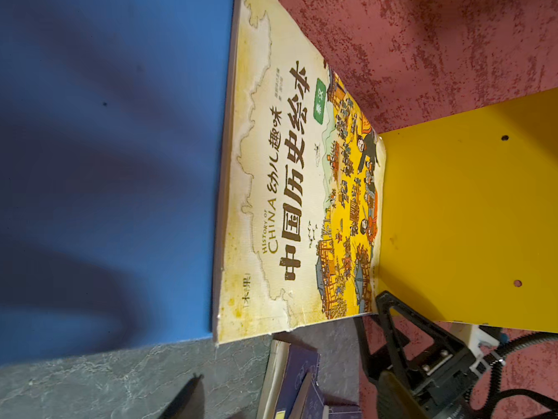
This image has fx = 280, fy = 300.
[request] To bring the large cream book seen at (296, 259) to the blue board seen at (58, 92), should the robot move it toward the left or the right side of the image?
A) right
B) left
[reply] B
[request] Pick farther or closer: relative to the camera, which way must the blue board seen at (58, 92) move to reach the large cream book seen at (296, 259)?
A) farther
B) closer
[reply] A
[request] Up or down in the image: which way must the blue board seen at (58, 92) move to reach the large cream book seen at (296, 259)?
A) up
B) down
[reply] B
